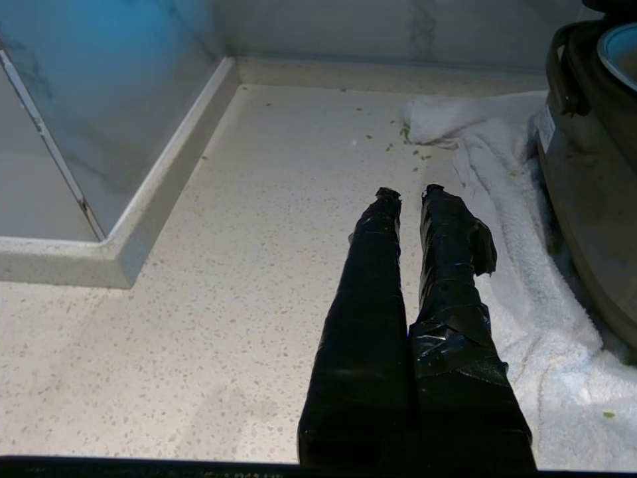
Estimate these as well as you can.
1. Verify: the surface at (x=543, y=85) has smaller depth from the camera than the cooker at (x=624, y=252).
no
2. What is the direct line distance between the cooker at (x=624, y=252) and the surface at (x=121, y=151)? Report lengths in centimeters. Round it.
40 centimeters
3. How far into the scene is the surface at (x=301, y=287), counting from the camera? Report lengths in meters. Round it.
0.38 meters
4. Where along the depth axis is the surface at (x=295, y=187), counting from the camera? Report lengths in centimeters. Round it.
49 centimeters
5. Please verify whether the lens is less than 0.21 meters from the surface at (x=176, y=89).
no
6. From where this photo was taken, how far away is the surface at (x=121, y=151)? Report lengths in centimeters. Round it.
39 centimeters
